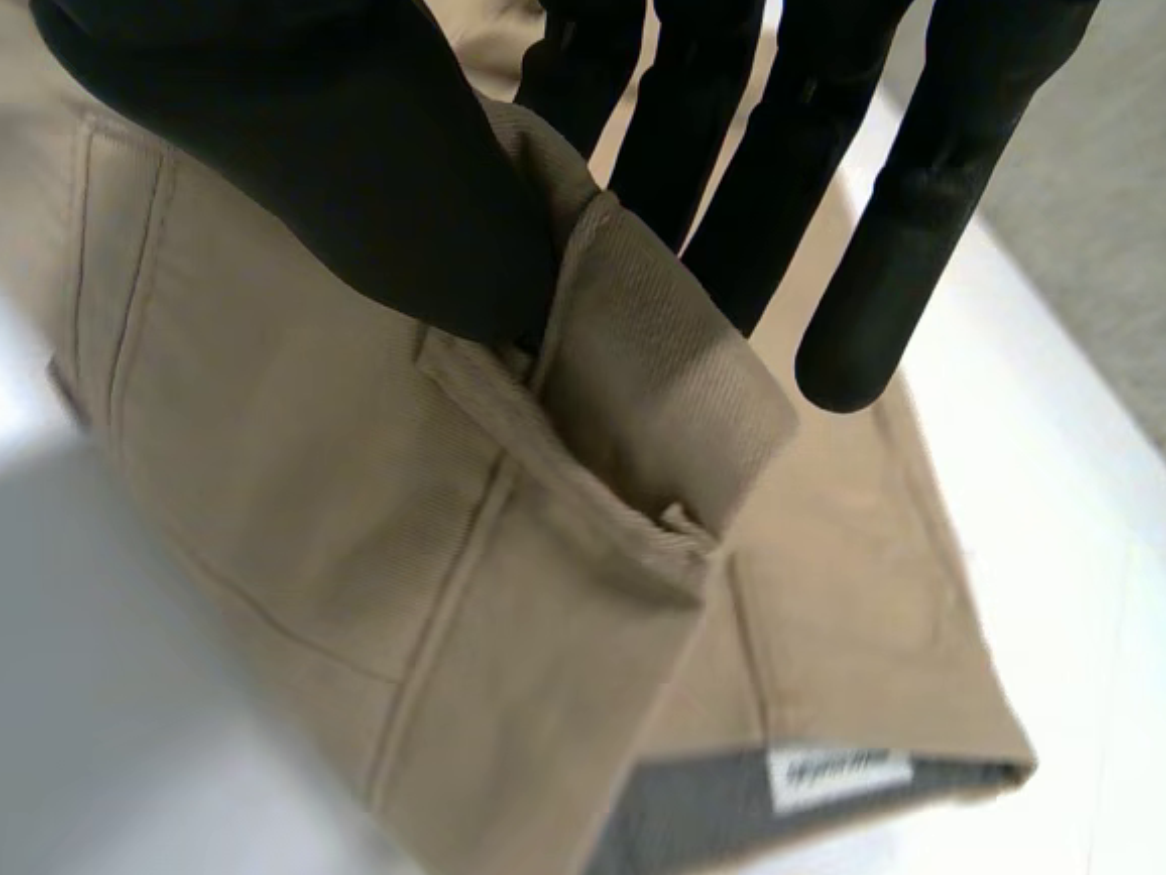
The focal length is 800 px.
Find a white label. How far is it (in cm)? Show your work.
Pixel: (826, 781)
Opposite edges: (840, 748), (840, 799)
Span in the image = 799 - 748 = 51 px
Real span ≈ 1.6 cm
Distance = focal length × real span / span in the image = 800 × 1.6 / 51 = 25.1 cm
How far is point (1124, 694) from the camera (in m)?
0.402
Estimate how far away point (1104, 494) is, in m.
0.527
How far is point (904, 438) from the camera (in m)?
0.380
